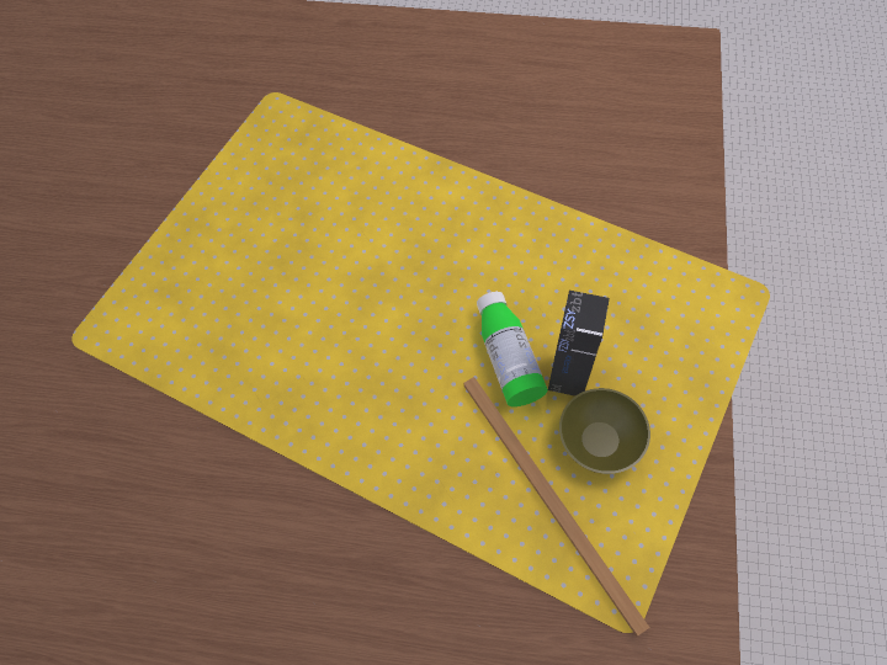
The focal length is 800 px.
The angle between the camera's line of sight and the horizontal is 63°.
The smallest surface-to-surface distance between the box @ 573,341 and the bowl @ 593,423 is 0.4 cm.
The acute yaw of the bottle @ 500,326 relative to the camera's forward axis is 14°.
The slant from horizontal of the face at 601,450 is 2°.
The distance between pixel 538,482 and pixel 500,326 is 15.9 cm.
